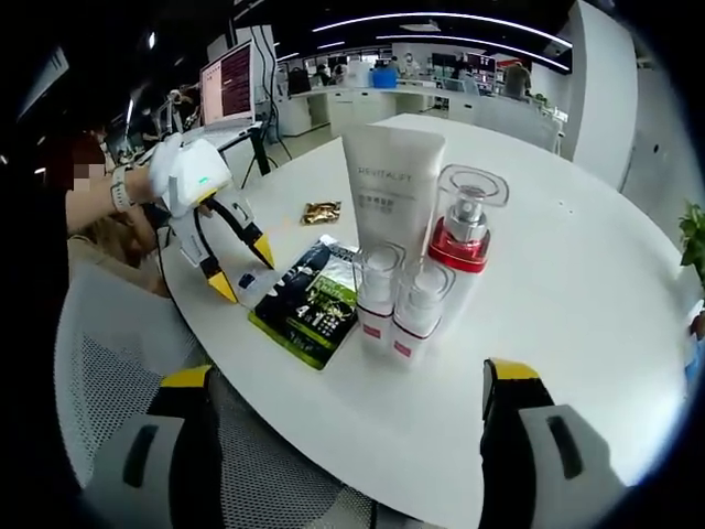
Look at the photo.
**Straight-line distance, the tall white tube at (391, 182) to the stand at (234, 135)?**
49.7 centimeters

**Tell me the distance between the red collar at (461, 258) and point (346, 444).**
17.3 centimeters

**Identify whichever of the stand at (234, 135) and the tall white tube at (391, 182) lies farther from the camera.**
The stand

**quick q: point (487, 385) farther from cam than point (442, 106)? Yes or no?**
No

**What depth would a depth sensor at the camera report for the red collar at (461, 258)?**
12.0 centimeters

